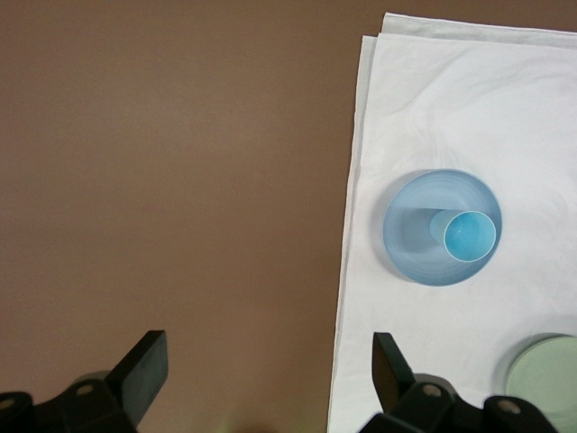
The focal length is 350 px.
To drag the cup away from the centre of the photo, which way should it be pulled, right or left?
right

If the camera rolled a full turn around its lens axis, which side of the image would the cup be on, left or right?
right

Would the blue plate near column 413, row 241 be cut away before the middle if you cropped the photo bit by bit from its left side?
no

